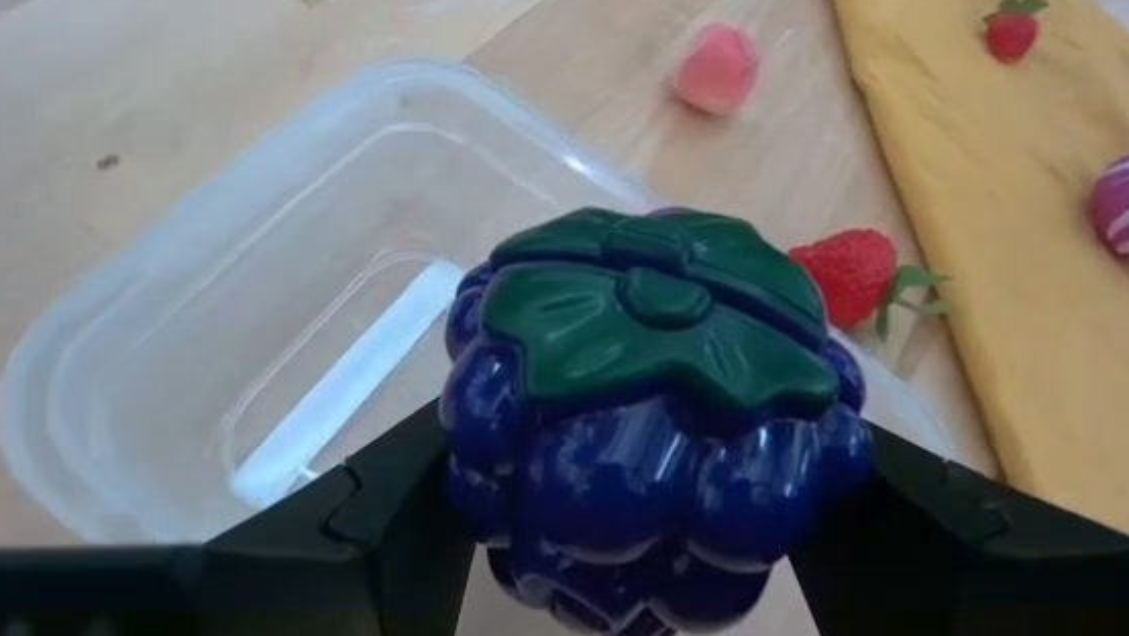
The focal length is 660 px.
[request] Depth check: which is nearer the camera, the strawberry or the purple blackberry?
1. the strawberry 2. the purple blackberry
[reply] 2
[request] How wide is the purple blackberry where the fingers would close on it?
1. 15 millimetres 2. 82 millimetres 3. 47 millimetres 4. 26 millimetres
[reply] 3
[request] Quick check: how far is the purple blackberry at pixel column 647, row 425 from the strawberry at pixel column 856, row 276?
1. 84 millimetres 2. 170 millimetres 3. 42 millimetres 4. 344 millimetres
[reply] 2
